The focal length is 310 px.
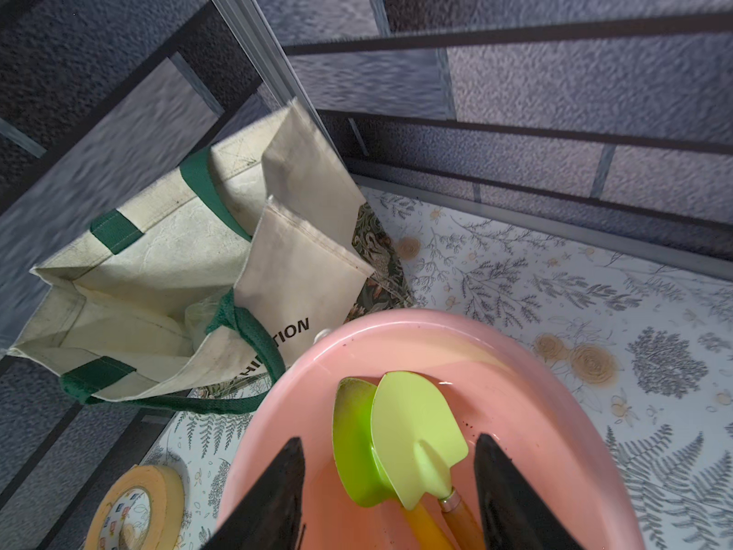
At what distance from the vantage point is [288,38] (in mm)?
428

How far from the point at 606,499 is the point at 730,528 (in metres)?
0.218

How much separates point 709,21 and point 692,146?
101mm

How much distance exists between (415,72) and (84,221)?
1.356 feet

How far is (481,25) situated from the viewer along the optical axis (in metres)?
0.281

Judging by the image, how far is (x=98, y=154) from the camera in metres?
0.364

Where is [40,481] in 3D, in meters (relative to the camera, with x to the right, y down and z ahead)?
(-0.421, 0.250, 0.427)

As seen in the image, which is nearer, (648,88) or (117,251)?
(648,88)

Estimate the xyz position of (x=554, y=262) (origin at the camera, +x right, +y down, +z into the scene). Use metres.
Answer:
(0.230, -0.014, 0.362)

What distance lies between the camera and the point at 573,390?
295 mm

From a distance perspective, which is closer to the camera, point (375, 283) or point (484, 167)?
point (375, 283)

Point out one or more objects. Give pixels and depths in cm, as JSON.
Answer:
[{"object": "pink bucket", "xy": [417, 323], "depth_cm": 18.7}]

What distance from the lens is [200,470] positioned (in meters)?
0.419

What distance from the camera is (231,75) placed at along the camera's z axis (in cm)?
44.2

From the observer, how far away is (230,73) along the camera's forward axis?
0.441 meters

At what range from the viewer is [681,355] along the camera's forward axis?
27.3 centimetres

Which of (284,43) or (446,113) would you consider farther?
(284,43)

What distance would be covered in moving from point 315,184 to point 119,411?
442 mm
